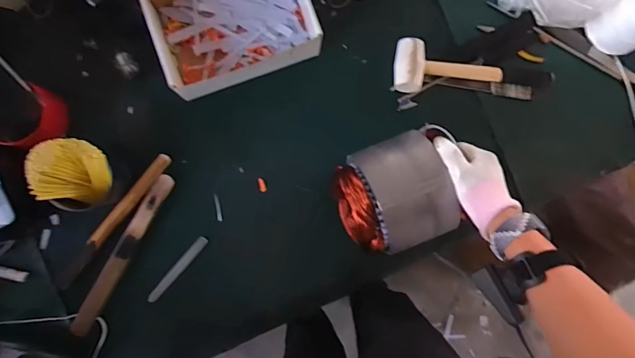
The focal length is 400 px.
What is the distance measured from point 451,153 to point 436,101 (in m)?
0.20

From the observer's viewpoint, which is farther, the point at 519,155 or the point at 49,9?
the point at 519,155

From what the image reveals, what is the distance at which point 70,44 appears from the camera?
63.0 centimetres

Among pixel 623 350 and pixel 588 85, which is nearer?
pixel 623 350

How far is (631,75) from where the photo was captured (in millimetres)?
707

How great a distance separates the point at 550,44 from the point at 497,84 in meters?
0.11

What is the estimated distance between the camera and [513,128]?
705mm

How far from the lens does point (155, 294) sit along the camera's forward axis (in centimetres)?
64.5

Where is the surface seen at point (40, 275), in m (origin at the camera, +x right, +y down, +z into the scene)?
(-0.454, 0.158, 0.646)

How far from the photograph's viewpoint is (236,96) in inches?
25.47

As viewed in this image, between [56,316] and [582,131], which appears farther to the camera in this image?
[582,131]

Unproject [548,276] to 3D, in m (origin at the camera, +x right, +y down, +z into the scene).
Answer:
(0.236, 0.099, 0.422)

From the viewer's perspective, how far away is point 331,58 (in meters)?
0.68

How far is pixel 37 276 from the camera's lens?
0.64 metres

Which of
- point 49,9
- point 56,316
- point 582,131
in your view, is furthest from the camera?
point 582,131

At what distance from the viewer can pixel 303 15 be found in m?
0.66

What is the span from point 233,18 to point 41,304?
55.5 centimetres

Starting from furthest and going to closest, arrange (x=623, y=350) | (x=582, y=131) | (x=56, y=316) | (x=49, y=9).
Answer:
(x=582, y=131) → (x=56, y=316) → (x=49, y=9) → (x=623, y=350)

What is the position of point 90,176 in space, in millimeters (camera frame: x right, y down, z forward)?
(-341, -4, 591)

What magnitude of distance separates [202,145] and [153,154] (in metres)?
0.08

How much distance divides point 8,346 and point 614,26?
108.1 centimetres

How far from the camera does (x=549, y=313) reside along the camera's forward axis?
415mm

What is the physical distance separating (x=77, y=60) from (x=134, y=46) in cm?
9.9
